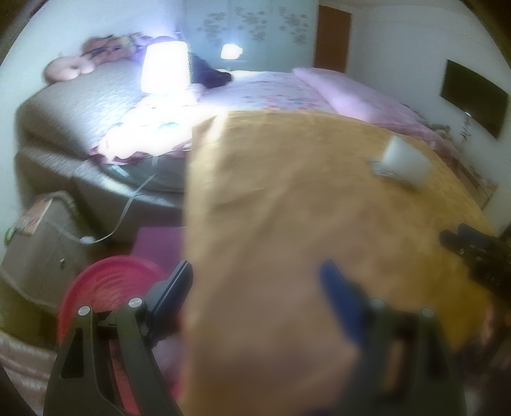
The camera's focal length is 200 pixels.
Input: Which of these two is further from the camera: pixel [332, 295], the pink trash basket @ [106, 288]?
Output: the pink trash basket @ [106, 288]
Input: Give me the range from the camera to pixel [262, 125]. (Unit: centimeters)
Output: 33 cm
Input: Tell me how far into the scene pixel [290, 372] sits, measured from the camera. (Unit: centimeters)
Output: 10 cm
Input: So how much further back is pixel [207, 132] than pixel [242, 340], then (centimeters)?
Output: 23 cm
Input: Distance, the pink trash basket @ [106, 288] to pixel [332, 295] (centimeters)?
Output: 28 cm
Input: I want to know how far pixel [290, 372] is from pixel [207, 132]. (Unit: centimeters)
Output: 37 cm
